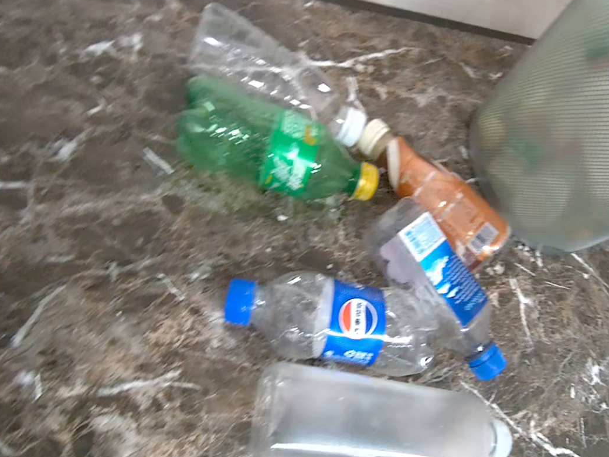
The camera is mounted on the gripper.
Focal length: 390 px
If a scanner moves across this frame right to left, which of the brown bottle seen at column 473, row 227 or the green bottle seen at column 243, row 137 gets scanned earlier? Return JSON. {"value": "the brown bottle"}
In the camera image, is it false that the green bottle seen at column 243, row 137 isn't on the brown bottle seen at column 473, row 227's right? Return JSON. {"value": "no"}
